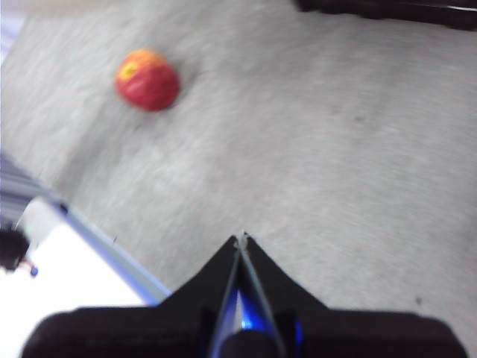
gripper-frame offset to the apple? Tell me briefly.
Answer:
11.5 centimetres left, 3.7 centimetres up and 30.3 centimetres forward, gripper frame.
